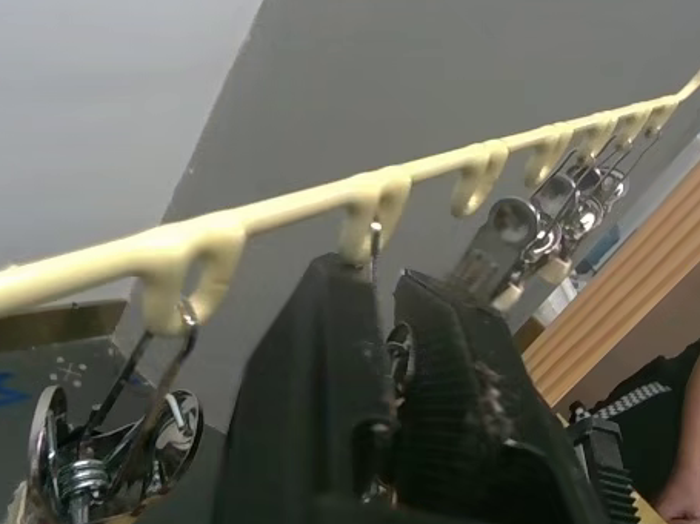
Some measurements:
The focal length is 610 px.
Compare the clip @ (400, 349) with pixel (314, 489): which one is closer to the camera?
Pixel (314, 489) is closer to the camera.
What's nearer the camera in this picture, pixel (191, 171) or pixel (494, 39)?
Pixel (494, 39) is nearer the lens.
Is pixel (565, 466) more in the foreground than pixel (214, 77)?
yes
